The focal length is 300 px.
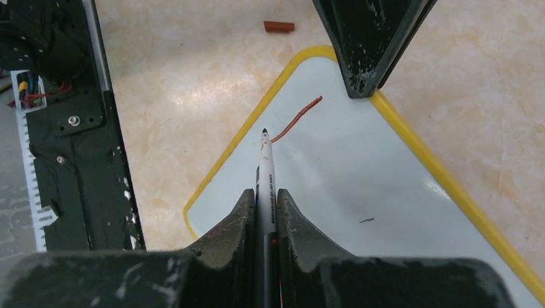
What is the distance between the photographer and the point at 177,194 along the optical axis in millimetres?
380

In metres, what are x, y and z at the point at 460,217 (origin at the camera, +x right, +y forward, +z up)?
(0.093, 0.143, -0.031)

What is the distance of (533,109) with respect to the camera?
0.37 meters

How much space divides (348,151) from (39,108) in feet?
1.42

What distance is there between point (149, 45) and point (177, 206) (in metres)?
0.23

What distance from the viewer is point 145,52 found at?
0.41 meters

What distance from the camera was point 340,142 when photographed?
0.17 meters

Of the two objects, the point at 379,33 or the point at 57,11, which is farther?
the point at 57,11

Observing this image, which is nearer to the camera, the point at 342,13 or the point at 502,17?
the point at 342,13

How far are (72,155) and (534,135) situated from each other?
0.60 meters

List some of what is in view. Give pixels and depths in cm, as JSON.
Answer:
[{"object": "white marker", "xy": [264, 162], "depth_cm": 15.5}, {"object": "board", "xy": [369, 179], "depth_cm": 16.7}, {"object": "single reddish-brown stroke", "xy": [297, 116], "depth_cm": 18.6}]

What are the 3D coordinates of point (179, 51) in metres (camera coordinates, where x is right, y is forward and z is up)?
(-0.129, 0.408, 0.142)

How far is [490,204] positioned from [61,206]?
542 mm

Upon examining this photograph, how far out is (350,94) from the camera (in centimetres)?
14.9

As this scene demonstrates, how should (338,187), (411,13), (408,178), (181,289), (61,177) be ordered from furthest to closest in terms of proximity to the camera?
1. (61,177)
2. (338,187)
3. (408,178)
4. (411,13)
5. (181,289)

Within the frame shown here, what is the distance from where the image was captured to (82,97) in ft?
1.29

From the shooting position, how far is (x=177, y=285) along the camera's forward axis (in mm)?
32

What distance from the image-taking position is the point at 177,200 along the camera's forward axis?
37.9cm
